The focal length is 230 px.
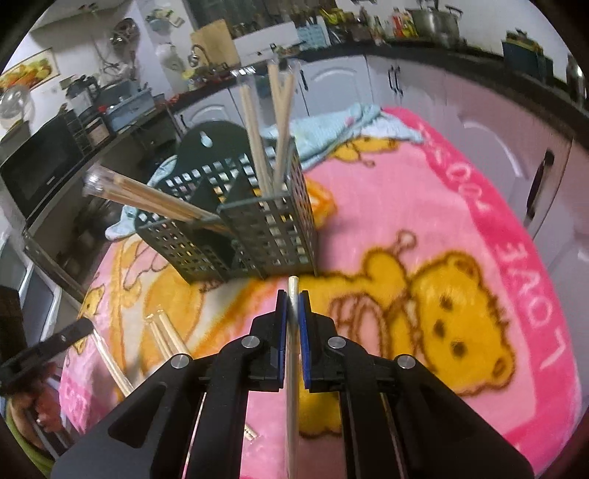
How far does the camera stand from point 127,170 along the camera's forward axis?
118.3 cm

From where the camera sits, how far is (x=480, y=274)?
0.169m

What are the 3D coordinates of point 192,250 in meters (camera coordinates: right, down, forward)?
(-0.105, 0.009, 0.222)

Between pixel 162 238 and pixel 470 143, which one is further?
pixel 470 143

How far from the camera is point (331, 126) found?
417 mm

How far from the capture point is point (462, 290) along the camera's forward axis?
168 mm

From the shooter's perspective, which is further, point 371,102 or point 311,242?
point 371,102

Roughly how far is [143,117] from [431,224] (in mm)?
1441

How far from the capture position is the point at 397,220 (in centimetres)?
24.6

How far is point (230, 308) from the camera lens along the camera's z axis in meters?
0.232

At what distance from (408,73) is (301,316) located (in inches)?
33.84

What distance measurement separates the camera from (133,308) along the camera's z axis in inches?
10.79

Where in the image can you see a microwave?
(40, 162)

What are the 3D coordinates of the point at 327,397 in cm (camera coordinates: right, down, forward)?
(2.8, 12.5, 14.9)

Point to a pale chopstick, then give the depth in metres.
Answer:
[292, 368], 0.113 metres

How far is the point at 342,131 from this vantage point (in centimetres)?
40.8

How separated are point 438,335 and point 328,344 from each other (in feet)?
0.460

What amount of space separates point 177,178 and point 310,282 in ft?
0.629
